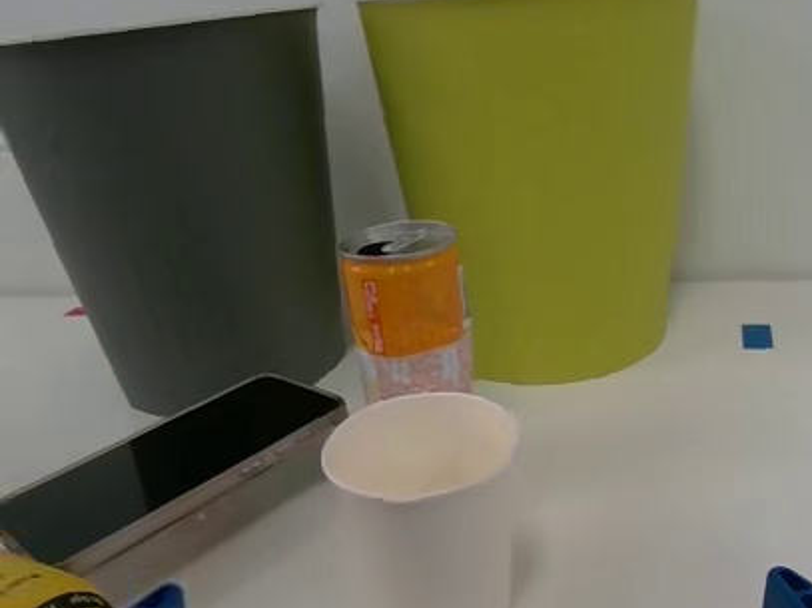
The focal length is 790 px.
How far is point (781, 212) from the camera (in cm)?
57.5
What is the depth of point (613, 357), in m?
0.484
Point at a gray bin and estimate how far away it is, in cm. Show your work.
Location: (194, 204)
Opposite edges: (51, 232), (330, 200)
Apparent span = √((330 − 51)² + (232 − 200)²) = 281 px
Actual span ≈ 16.4 cm
Depth = focal length × actual span ÷ apparent span = 790 × 16.4 ÷ 281 = 46.1 cm
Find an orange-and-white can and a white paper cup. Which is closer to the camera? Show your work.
Orange-and-white can: at (407, 305), depth ≈ 32.7 cm
White paper cup: at (429, 501), depth ≈ 25.4 cm
Depths: 25.4 < 32.7
Answer: white paper cup
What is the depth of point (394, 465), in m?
0.317
